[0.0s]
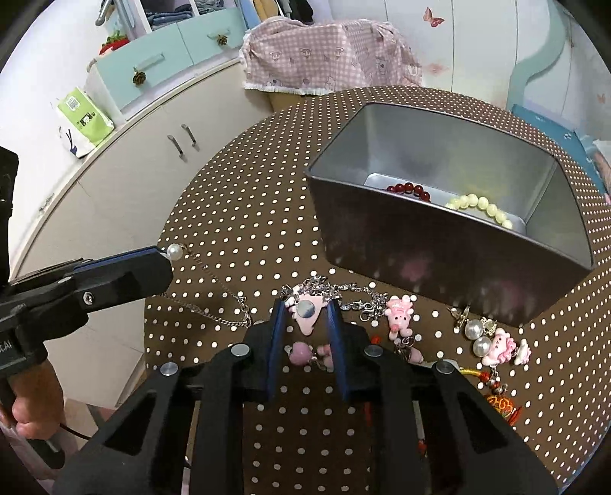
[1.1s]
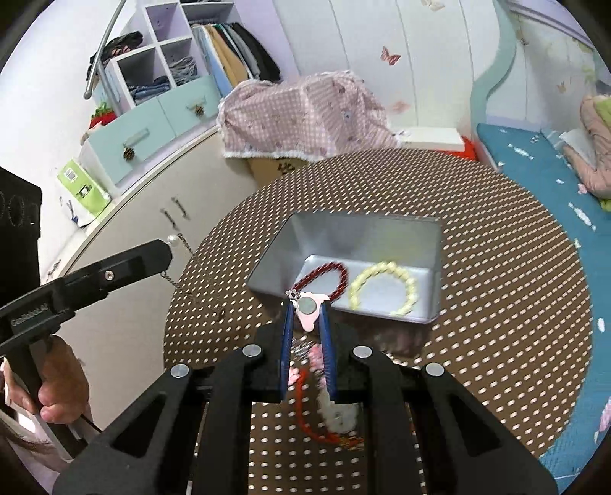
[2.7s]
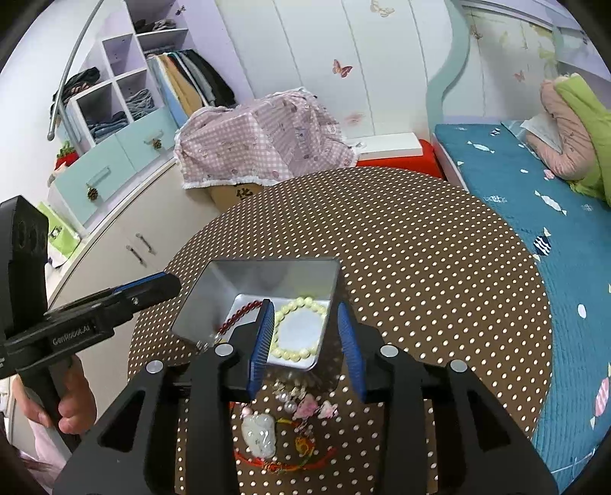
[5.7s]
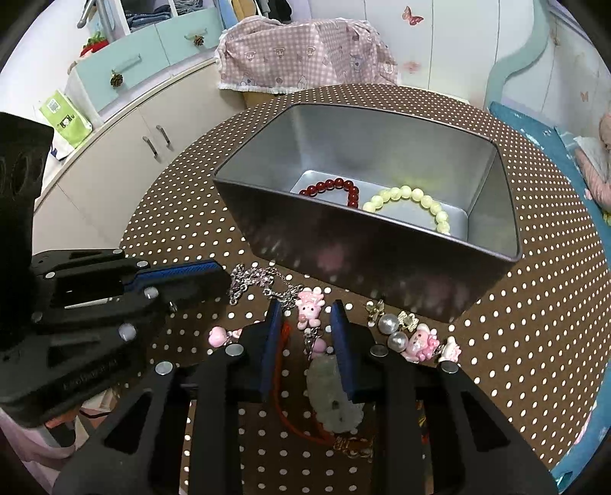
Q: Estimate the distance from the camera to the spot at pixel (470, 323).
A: 0.110 m
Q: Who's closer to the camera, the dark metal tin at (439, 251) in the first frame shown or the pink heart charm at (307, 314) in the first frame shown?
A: the dark metal tin
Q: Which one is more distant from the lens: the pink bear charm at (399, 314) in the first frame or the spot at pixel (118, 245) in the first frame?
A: the spot at pixel (118, 245) in the first frame
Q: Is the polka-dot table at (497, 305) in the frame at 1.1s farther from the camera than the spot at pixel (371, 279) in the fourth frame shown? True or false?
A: true
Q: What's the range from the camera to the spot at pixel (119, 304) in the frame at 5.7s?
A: 0.072 m
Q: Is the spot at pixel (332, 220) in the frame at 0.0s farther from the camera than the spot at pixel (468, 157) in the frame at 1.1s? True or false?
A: false
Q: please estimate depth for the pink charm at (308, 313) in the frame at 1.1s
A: 0.123 m
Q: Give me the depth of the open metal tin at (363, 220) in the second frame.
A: 0.207 m
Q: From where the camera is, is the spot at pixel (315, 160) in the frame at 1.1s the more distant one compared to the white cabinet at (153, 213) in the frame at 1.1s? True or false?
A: true
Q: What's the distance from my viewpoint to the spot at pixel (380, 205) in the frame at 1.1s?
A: 0.317 m
